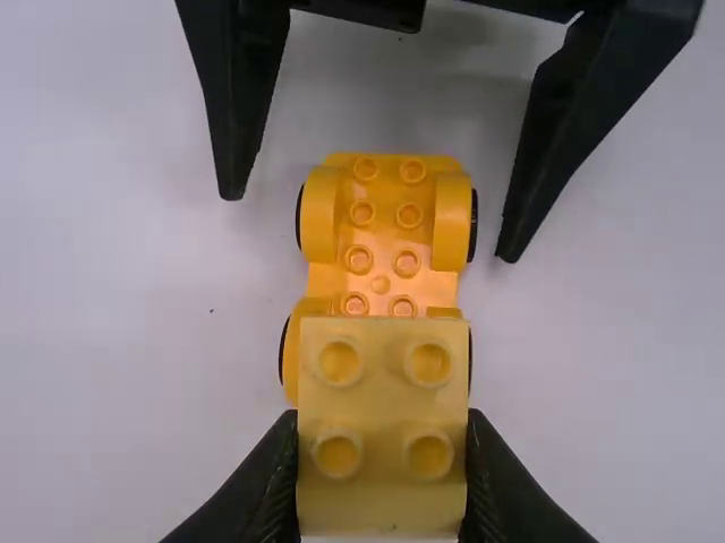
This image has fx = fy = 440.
1. Which way is the chassis at x=384, y=232 from the fingertips, left or right, and how far?
Right 0.4 cm.
2. find the forward offset of the chassis at x=384, y=232 from the fingertips along the tool axis
~7.2 cm.
3. How far vertically does the chassis at x=384, y=232 sit from the gripper's forward line, in the gripper's own frame?
Up 1.9 cm.
